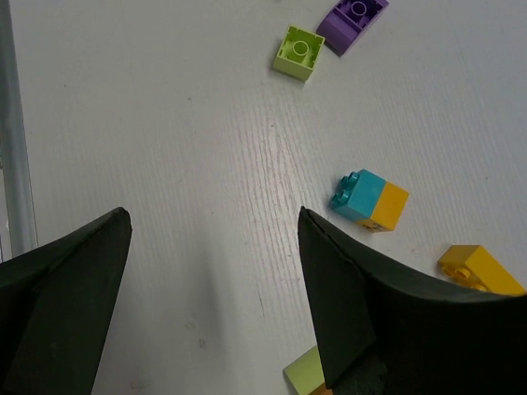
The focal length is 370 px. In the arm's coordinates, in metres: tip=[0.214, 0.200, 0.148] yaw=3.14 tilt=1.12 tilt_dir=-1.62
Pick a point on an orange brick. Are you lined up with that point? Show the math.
Orange brick: pixel (481, 271)
Spot straight below the gripper: (205, 238)
Gap right in the picture: about 0.196 m
Gap up in the picture: about -0.025 m
Picture right, in the arm's axes = (cos(yaw), sin(yaw)) = (cos(3.14), sin(3.14)) = (-1.000, 0.002)
Picture up, in the arm's axes = (-sin(yaw), cos(yaw)) = (-0.002, -1.000)
Move = gap right * picture right + gap up * picture up = 0.196 * (-1.000, 0.002) + (-0.025) * (-0.002, -1.000) = (-0.196, 0.025) m
Goal = tip + move = (0.214, 0.200) + (-0.196, 0.025) = (0.018, 0.225) m
Distance to move = sqrt((-0.196)^2 + 0.025^2) = 0.198 m
Lined up (within 0.02 m)? 0.198 >= 0.02, so no
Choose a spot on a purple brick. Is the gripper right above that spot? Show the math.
Purple brick: pixel (353, 16)
Spot straight below the gripper: (205, 238)
Gap right in the picture: about 0.120 m
Gap up in the picture: about 0.183 m
Picture right, in the arm's axes = (cos(yaw), sin(yaw)) = (cos(3.14), sin(3.14)) = (-1.000, 0.002)
Picture up, in the arm's axes = (-sin(yaw), cos(yaw)) = (-0.002, -1.000)
Move = gap right * picture right + gap up * picture up = 0.120 * (-1.000, 0.002) + 0.183 * (-0.002, -1.000) = (-0.120, -0.183) m
Goal = tip + move = (0.214, 0.200) + (-0.120, -0.183) = (0.094, 0.017) m
Distance to move = sqrt((-0.120)^2 + (-0.183)^2) = 0.219 m
Lined up (within 0.02 m)? 0.219 >= 0.02, so no
